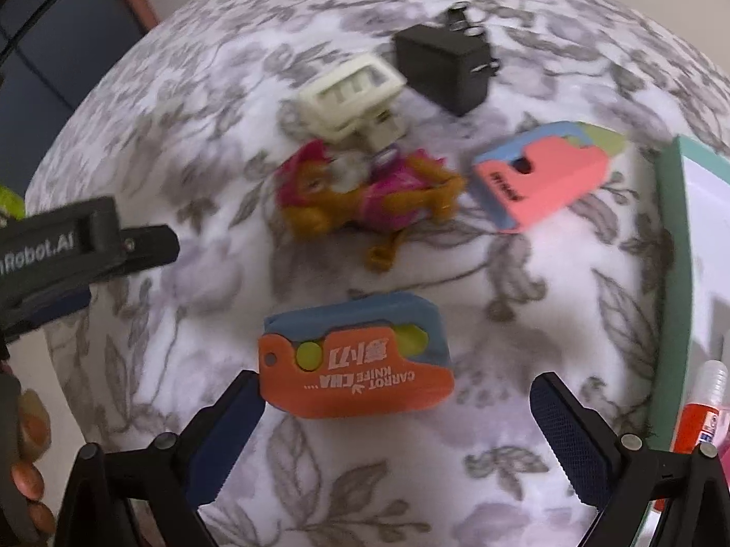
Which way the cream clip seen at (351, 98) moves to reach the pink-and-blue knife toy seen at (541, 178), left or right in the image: right.
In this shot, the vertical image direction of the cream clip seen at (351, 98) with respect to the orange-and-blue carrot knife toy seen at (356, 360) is up.
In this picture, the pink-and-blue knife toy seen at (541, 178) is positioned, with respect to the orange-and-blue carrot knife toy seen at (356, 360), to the right.
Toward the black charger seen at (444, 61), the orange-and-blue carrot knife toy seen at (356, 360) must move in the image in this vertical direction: up.
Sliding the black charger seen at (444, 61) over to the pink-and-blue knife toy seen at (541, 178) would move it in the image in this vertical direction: down.
